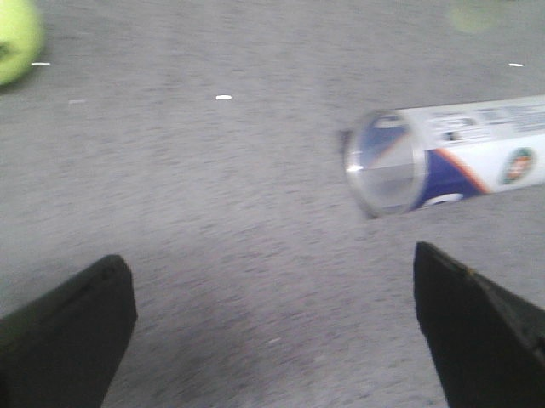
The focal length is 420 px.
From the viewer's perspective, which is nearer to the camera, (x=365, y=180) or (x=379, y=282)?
(x=379, y=282)

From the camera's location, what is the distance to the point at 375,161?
33.9 centimetres

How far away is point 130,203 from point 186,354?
0.317 ft

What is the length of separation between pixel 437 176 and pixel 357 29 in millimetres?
201

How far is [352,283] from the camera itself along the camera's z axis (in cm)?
28.6

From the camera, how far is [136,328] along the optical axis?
234mm

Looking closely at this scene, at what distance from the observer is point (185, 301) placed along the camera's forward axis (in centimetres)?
24.8

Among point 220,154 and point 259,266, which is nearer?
point 259,266

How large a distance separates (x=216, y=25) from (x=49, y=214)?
0.663ft

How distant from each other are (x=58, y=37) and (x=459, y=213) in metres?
0.333

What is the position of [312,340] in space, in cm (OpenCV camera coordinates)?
(2.5, 9.7, 26.1)

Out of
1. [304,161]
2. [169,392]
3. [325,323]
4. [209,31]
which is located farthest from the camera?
[209,31]

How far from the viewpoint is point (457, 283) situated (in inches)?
3.51

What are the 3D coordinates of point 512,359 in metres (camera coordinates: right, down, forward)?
(0.041, 0.030, 0.072)

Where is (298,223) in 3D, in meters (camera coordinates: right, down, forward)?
(0.018, 0.027, 0.294)

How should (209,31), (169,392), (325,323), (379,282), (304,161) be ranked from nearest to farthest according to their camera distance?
(169,392), (325,323), (379,282), (304,161), (209,31)

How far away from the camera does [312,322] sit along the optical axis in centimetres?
26.6

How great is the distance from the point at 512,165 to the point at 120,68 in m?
0.287

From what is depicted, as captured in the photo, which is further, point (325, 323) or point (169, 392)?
point (325, 323)

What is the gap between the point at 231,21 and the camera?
358 millimetres

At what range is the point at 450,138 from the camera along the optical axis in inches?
10.71

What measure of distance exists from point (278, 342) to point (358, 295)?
66mm

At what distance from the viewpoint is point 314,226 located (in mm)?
297
